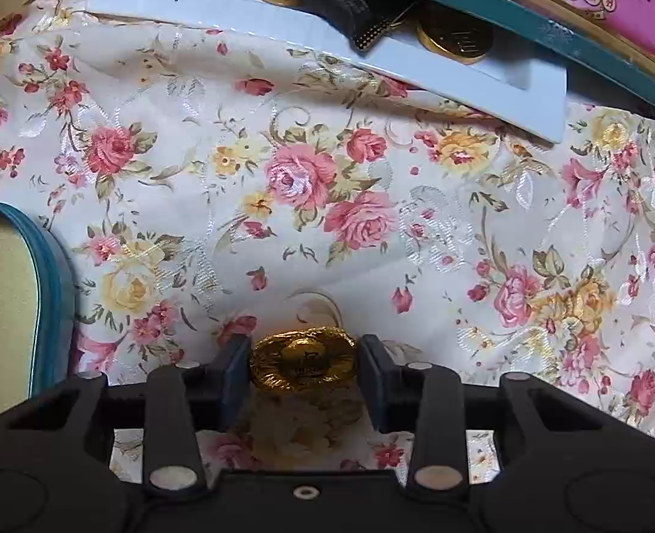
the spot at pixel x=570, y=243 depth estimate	7.2 inches
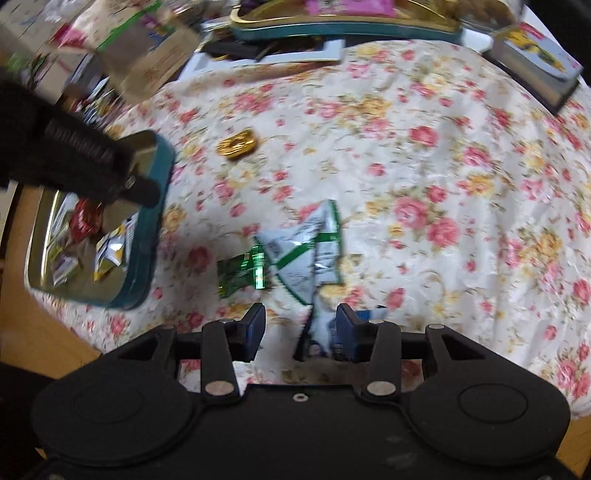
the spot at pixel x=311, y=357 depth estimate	7.2 inches
